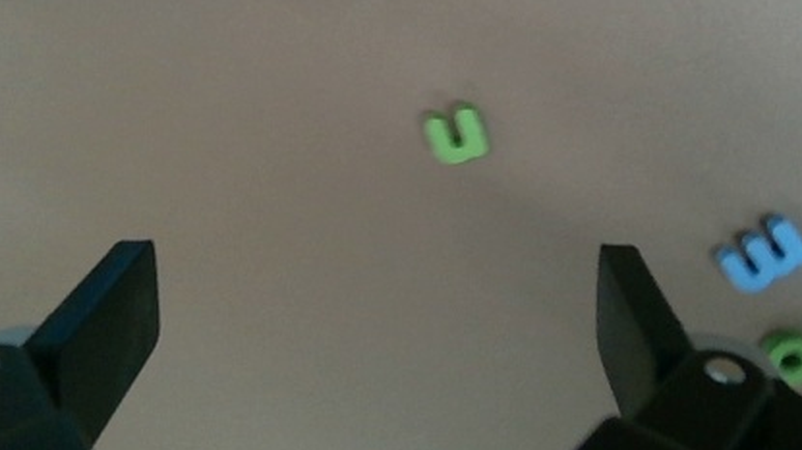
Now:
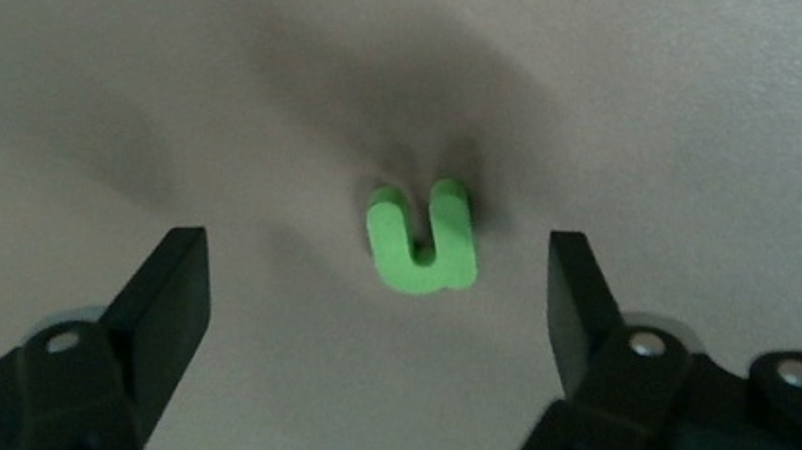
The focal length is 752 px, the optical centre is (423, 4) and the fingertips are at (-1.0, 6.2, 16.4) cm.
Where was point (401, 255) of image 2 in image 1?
[446, 144]
